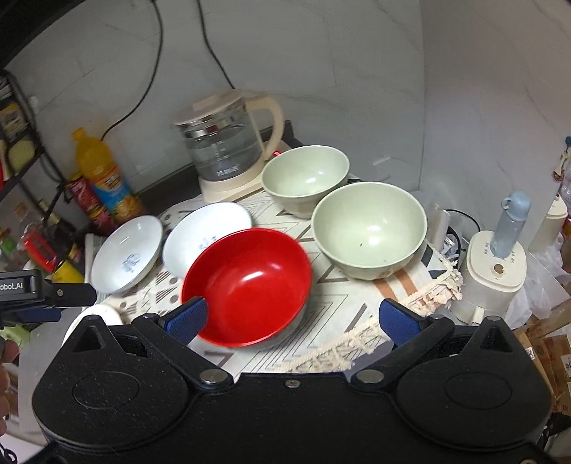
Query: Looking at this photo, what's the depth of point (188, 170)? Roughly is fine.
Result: 24 inches
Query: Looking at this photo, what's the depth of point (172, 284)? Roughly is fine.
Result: 17 inches
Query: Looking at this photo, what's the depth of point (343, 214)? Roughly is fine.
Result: 15 inches
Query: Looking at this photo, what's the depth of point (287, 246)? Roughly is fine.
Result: 13 inches
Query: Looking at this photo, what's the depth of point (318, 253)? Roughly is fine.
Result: 16 inches
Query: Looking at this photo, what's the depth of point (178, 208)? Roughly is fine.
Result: 22 inches
